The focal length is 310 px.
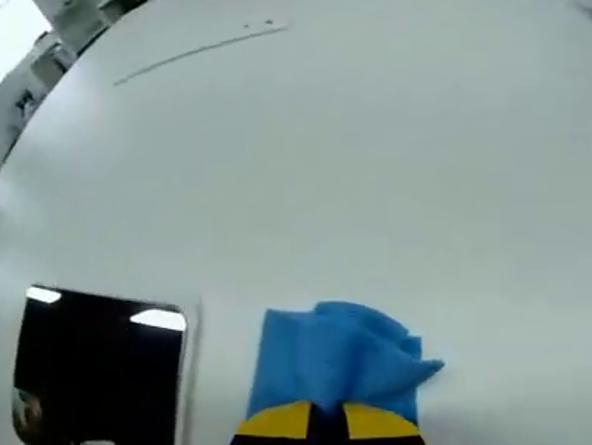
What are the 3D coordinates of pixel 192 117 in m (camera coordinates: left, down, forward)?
(0.097, -0.100, 0.271)

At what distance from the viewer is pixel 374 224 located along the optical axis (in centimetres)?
16.9

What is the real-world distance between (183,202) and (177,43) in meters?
0.34

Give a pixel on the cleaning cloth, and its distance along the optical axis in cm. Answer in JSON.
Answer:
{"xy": [337, 356], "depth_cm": 10.7}

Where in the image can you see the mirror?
[98,384]

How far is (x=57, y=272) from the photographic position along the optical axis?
23.3cm

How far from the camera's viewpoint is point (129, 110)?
12.98 inches

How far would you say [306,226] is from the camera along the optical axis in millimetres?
180

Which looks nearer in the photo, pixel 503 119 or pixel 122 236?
pixel 503 119

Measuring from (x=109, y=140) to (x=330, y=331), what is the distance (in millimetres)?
335

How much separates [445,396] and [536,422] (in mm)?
54

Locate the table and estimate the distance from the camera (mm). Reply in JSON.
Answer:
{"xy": [414, 153], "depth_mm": 187}

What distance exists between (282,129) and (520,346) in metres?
0.21

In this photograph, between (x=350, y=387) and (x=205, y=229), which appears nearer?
(x=350, y=387)

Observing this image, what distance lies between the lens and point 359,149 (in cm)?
19.9

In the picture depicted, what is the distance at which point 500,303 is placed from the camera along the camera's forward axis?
0.13m

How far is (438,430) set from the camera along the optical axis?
0.357ft

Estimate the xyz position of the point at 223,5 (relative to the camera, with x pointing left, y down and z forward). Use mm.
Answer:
(134, -397, 454)

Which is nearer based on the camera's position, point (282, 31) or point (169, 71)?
point (282, 31)

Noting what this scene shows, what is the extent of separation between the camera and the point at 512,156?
6.61 inches
